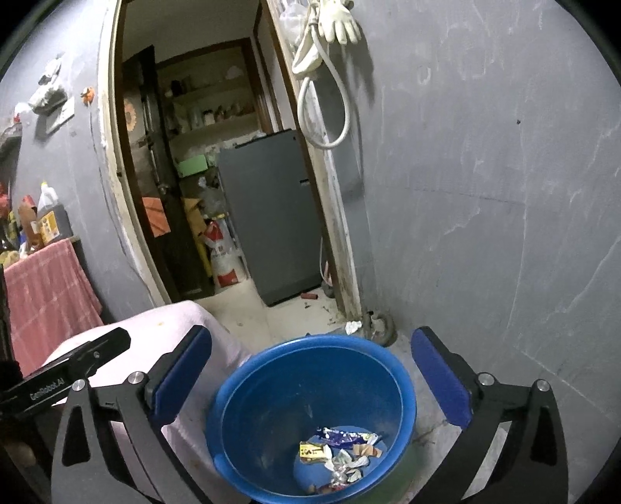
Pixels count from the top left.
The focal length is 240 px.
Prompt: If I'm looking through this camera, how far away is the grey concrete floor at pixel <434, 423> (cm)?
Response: approx. 45.6 centimetres

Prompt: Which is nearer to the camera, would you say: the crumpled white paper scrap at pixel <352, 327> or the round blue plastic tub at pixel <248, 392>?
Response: the round blue plastic tub

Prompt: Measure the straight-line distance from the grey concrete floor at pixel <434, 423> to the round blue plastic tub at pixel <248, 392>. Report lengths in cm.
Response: approx. 50.7 centimetres

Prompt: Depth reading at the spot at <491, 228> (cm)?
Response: approx. 35.9 centimetres

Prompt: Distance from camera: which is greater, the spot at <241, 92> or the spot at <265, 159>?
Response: the spot at <241, 92>

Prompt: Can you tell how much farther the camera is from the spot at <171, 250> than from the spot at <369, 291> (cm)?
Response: approx. 46.8 centimetres

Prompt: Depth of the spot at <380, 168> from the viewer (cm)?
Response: approx. 66.4 centimetres

